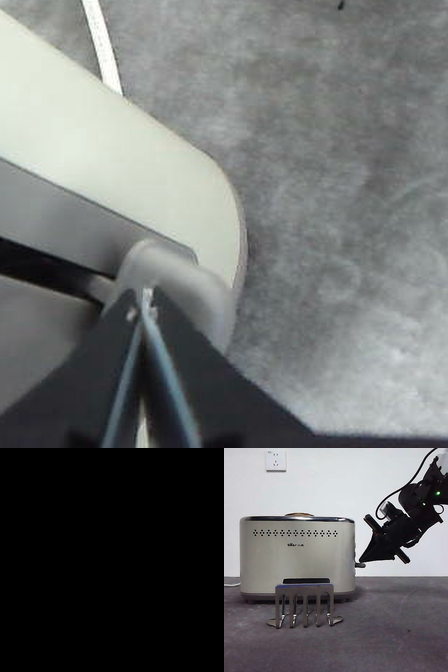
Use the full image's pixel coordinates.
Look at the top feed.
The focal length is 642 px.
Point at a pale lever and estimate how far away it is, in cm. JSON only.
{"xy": [169, 276], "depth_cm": 13.6}
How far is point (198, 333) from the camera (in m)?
0.108
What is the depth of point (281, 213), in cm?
21.2
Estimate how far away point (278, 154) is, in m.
0.220
